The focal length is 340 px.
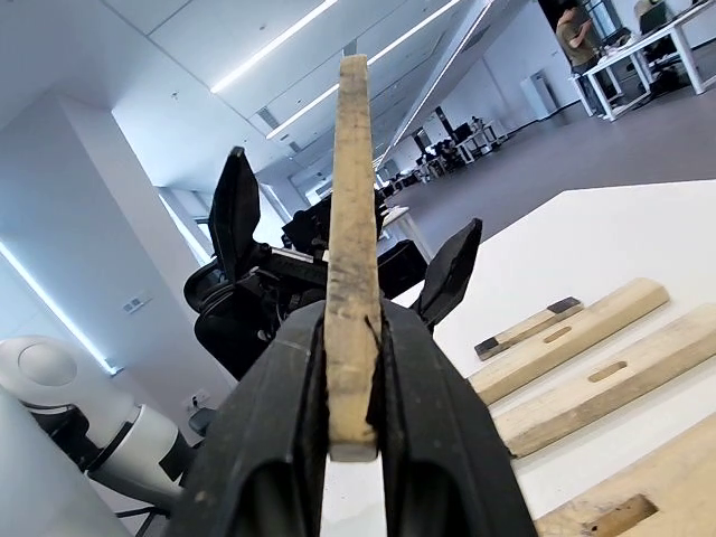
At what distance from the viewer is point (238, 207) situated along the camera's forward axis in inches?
7.54

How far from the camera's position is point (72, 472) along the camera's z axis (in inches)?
9.72

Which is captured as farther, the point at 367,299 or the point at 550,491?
the point at 550,491

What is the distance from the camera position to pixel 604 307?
1.135 feet

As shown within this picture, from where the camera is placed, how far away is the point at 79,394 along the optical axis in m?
0.285

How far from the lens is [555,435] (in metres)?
0.269

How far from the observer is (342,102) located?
0.125 metres

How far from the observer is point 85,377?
294 mm

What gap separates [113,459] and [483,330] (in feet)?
1.442

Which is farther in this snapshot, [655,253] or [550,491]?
[655,253]

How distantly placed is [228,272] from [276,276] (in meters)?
0.029

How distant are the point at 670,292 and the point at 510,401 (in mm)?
191

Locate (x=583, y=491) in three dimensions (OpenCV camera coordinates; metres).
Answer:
(0.152, 0.137, 0.228)

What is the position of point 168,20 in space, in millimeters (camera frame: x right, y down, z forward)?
(-1101, -1560, 1965)

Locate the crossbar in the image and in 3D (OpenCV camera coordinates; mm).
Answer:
(352, 213), at (-1, -21, 96)

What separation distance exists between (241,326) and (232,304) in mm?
78

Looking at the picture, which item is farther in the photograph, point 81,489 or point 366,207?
point 81,489

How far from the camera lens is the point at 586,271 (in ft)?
1.491
